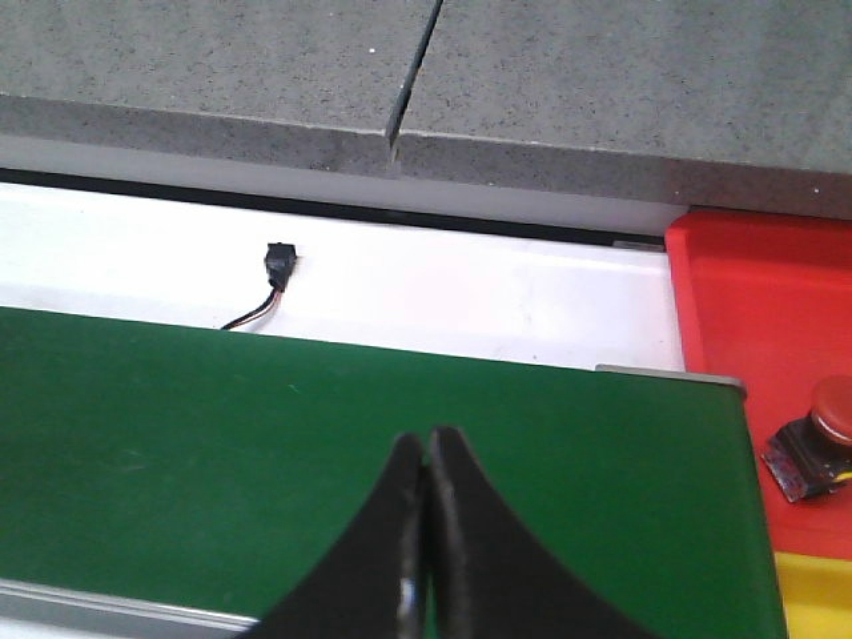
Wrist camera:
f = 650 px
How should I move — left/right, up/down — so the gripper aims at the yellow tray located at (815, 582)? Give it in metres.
right by 0.195 m and down by 0.178 m
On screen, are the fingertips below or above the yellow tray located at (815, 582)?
above
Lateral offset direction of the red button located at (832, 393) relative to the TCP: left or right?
right
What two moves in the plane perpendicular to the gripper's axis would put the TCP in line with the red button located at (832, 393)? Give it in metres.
right by 0.207 m and down by 0.092 m
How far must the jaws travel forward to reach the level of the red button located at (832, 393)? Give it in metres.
roughly 0.207 m
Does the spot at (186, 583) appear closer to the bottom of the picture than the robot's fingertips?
yes
